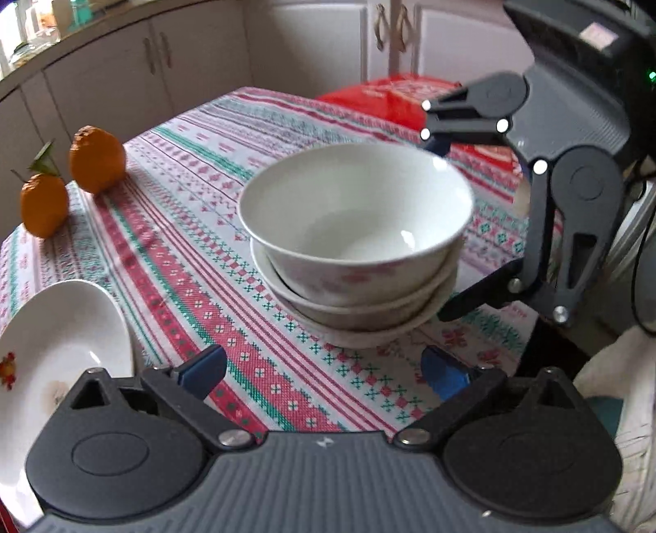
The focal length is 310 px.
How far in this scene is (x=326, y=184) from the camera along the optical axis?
179 mm

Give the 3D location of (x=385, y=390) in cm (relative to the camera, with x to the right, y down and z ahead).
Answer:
(3.5, 6.6, 16.5)

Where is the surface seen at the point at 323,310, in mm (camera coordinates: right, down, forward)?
(-1, 15, 128)

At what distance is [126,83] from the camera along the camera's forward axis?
678mm

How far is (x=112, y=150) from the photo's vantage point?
29.1 centimetres

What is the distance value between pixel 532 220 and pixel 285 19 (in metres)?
1.069

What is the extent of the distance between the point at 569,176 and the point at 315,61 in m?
0.985

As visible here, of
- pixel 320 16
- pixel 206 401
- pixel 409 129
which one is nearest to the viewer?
pixel 206 401

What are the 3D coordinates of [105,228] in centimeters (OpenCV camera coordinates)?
(-24.1, -5.1, 26.9)

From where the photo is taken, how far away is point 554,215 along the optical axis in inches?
4.65

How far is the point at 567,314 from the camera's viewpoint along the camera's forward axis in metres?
0.099

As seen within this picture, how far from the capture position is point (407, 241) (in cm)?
17.1

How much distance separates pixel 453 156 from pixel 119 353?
38.0cm

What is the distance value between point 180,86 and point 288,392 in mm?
1107

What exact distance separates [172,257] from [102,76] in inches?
34.88

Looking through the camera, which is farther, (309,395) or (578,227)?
(309,395)

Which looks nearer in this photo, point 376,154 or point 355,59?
point 376,154

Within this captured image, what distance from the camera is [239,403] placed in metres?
0.163

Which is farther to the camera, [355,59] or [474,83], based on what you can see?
[355,59]

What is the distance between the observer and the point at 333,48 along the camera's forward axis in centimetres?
74.9

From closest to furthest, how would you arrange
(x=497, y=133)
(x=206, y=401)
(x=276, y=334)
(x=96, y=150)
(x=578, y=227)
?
(x=578, y=227) < (x=497, y=133) < (x=206, y=401) < (x=276, y=334) < (x=96, y=150)

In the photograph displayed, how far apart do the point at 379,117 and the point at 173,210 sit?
0.318m

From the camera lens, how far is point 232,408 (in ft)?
0.528
